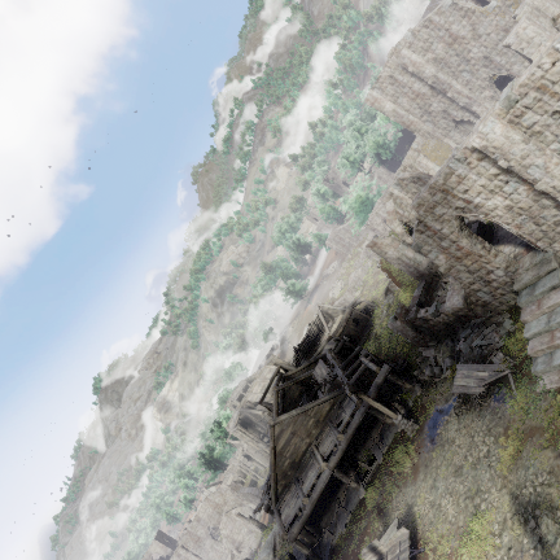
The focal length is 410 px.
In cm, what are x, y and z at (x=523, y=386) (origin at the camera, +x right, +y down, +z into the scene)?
(1031, 443, 1705)

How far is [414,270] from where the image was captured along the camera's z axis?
2864 cm

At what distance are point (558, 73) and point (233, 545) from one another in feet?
236

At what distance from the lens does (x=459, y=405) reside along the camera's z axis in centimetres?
2026

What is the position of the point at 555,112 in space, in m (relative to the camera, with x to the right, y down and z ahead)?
(9.42, -5.70, 12.57)

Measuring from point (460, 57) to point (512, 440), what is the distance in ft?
93.2

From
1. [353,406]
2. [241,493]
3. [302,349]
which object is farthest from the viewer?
[241,493]

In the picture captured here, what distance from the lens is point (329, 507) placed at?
28.5m

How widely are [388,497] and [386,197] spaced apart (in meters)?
19.7

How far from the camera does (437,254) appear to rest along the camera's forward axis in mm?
20301

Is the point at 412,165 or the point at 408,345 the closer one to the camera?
the point at 408,345

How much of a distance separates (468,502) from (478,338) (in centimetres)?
776

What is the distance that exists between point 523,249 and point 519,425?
8.28 metres

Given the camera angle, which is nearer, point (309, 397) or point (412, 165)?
point (412, 165)

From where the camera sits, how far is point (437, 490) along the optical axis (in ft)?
63.6

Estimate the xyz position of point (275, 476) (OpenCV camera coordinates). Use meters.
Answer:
(0.02, 12.55, 29.06)

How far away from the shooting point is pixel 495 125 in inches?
535

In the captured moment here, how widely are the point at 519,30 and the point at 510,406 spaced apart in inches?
725

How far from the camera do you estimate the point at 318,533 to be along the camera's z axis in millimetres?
28486

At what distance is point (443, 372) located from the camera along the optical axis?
2409cm

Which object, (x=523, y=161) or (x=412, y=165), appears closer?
(x=523, y=161)

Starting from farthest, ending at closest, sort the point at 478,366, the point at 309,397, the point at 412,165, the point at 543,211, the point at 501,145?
the point at 309,397 > the point at 412,165 > the point at 478,366 > the point at 543,211 > the point at 501,145

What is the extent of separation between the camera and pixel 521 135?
13.5 m
